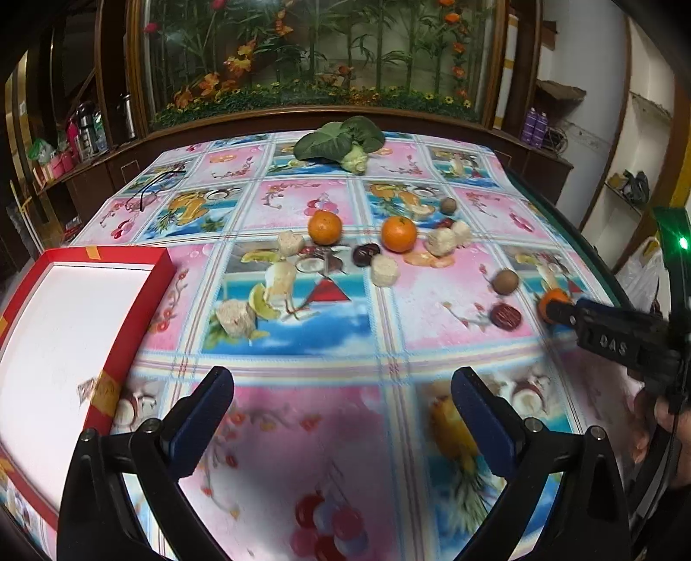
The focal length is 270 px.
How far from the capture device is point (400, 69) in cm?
93.3

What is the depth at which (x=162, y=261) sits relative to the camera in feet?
0.63

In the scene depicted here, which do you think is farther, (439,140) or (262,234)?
(439,140)

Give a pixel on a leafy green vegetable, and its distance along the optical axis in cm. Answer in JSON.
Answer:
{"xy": [340, 144], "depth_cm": 35.4}

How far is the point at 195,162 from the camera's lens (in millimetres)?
417

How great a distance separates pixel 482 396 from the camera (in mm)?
81

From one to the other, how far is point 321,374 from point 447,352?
89 millimetres

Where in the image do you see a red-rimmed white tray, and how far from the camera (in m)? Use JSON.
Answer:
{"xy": [151, 284], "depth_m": 0.178}

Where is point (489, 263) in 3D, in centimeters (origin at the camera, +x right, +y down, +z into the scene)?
(15.3, -3.0, 24.7)

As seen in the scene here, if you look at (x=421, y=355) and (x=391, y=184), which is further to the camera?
(x=391, y=184)

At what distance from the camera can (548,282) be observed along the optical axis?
23.2cm

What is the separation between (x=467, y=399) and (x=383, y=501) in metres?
0.08

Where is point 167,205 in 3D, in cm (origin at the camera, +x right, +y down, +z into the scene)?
(-25.7, -12.7, 31.5)

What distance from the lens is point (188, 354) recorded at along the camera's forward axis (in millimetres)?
165

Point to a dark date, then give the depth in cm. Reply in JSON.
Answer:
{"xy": [366, 254], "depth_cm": 22.3}

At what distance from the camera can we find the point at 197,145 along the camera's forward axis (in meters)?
0.47

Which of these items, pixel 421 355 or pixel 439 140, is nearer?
pixel 421 355

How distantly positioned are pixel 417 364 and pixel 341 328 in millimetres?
59

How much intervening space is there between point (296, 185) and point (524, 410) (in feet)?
1.18

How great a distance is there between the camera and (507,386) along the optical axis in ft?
0.51
